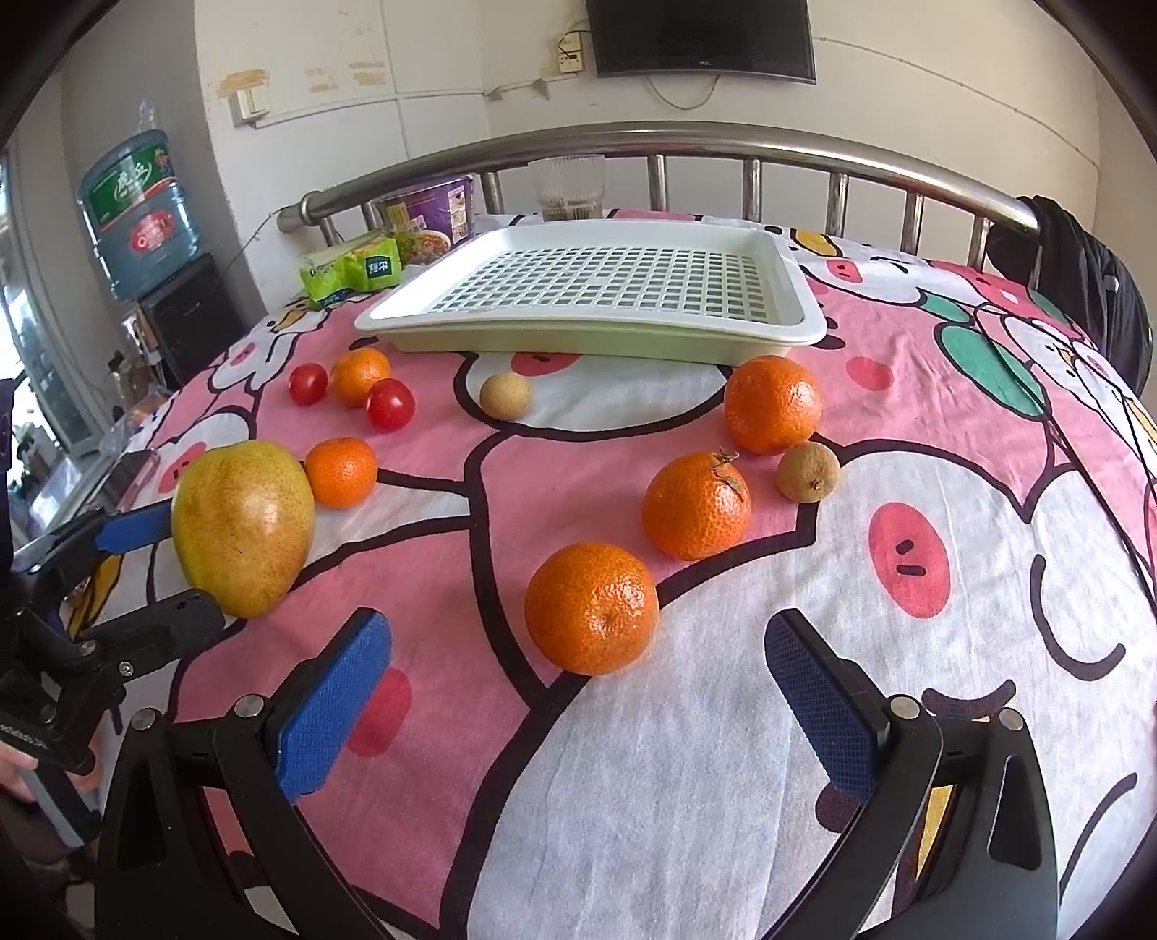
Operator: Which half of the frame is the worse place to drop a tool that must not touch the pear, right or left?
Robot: left
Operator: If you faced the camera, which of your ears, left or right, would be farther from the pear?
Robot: left
